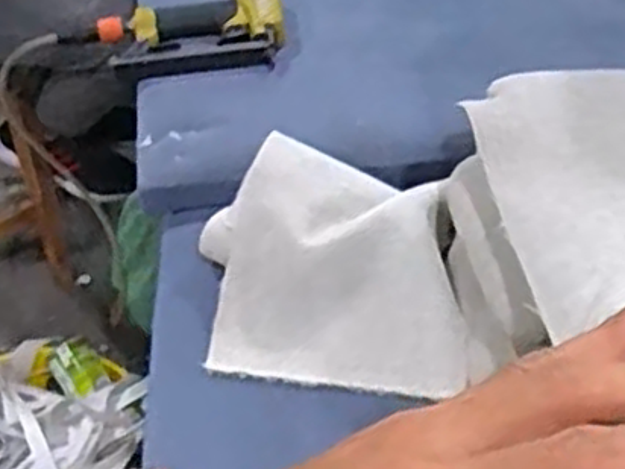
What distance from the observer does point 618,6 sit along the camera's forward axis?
112.5 cm

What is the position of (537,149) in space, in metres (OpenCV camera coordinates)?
(0.174, -0.066, 0.744)

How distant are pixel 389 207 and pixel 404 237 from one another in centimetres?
2.9

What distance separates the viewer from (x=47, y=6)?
1.36 metres

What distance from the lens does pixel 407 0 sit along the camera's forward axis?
1.15 metres

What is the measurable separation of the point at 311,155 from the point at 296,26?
26.4 cm

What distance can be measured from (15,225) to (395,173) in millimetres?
1196

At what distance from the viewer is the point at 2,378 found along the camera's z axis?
50.95 inches

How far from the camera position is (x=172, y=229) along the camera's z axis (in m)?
0.94

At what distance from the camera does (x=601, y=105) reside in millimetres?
766

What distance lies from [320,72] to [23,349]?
1.913 feet

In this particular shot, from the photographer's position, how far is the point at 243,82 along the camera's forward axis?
1047mm

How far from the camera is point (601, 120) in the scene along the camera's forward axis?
755 mm

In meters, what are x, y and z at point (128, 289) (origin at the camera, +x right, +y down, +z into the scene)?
(-0.255, 0.074, 1.348)

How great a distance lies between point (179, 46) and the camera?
1.07m

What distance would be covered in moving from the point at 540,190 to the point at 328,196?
210 mm

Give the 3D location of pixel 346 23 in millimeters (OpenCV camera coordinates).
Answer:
(40, -246, 1114)

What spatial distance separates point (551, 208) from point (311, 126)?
0.33 meters
